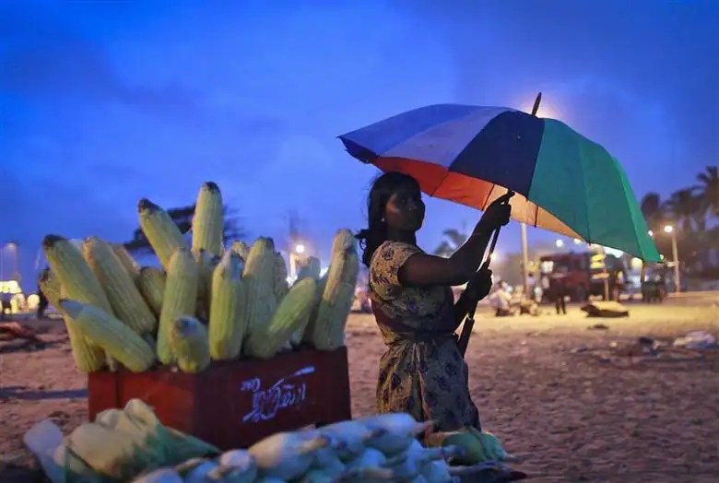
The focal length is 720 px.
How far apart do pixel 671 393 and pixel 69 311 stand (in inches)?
320

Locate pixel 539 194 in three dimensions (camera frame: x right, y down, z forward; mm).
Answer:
(641, -169, 2561)

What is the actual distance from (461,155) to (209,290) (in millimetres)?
1076

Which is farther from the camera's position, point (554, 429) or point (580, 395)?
point (580, 395)

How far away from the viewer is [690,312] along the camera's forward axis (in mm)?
23828

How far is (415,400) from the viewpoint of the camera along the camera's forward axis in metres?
2.67

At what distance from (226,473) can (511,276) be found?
74.2 m

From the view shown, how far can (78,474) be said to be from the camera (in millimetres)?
1613

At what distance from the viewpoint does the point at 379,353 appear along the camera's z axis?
47.4ft

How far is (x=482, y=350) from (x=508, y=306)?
44.8 ft

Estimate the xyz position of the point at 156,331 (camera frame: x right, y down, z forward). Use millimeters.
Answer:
(-548, 242, 1941)

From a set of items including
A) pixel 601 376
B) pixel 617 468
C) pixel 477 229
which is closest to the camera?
pixel 477 229

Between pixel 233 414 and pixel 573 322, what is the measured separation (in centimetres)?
2091

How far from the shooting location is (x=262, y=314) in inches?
78.9

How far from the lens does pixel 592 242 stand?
8.89 feet

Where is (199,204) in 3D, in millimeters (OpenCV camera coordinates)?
(-492, -115, 2217)

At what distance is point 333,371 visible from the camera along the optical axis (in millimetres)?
2174

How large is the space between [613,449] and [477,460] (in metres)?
3.99

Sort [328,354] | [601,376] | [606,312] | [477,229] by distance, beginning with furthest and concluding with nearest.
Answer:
[606,312]
[601,376]
[477,229]
[328,354]

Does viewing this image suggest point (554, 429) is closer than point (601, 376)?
Yes

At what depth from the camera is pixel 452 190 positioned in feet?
11.6

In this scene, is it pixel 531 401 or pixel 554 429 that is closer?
pixel 554 429

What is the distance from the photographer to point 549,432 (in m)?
6.50
